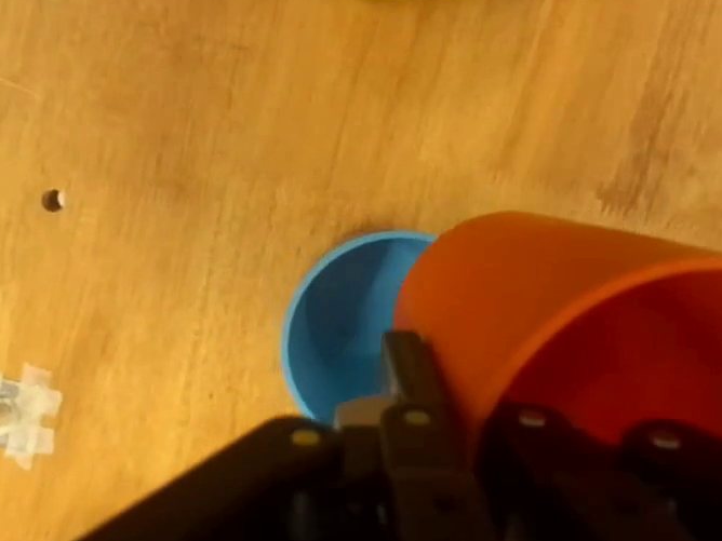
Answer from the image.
How far does pixel (157, 384) lie from the point of view of this shot in inches? Just the number.
13.5
How far off is pixel (471, 490) from whoever took this picture in inches? Just the number.
4.0
Let me know the depth of pixel (704, 451). In inches, please. Just the number.
4.8
